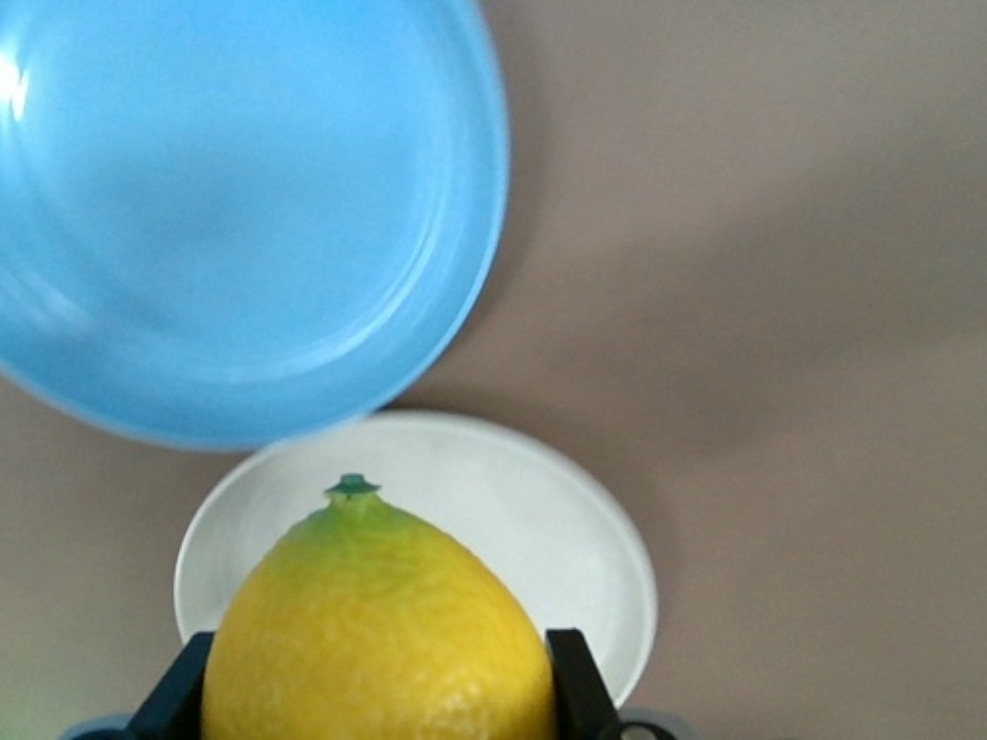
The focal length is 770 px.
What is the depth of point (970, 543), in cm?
32.4
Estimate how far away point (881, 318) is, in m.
0.276
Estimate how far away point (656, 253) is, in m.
0.269
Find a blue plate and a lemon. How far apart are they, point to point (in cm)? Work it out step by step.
Blue plate: pixel (178, 152), depth ~ 25.6 cm
Lemon: pixel (379, 715), depth ~ 11.3 cm
Gap across the image ~ 14.9 cm
Depth gap = 25.6 - 11.3 = 14.3 cm
Total distance = sqrt(gap across the image**2 + depth gap**2) = sqrt(14.9**2 + 14.3**2) = 20.7 cm
